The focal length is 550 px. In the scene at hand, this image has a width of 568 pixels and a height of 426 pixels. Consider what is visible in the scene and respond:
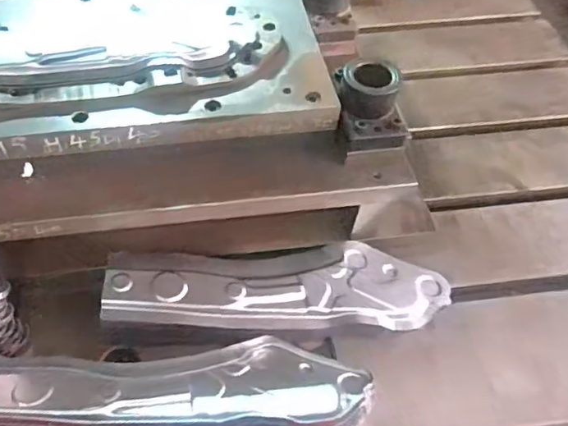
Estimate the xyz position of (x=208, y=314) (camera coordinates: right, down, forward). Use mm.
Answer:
(-95, 124, 680)

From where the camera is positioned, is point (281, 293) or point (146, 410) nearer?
point (146, 410)

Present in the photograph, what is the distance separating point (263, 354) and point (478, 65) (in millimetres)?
775

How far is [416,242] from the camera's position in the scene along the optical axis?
2.692 feet

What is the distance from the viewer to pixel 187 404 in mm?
578

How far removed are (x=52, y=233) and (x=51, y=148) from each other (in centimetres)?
10.6

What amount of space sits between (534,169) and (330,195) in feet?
1.389

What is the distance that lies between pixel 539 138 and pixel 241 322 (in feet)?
2.096

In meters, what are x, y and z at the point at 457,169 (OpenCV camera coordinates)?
(0.285, -0.075, 0.957)

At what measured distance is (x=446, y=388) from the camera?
727 mm

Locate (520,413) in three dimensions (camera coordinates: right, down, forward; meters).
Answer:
(0.283, 0.241, 0.728)

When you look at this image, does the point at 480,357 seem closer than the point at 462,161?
Yes

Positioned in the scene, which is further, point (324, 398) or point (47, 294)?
point (47, 294)

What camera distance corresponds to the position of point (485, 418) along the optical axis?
72.2cm

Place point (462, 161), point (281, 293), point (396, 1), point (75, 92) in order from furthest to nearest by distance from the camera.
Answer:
point (396, 1) > point (462, 161) > point (281, 293) > point (75, 92)

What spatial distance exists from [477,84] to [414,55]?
0.486 feet

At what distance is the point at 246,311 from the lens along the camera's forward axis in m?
0.689

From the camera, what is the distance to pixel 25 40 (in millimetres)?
662

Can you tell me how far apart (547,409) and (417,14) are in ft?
2.558

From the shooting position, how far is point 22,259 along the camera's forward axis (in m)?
0.718

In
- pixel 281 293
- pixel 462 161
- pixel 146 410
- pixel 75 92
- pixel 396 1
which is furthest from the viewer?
pixel 396 1

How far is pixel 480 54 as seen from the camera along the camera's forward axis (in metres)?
1.145

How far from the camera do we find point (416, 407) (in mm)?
711
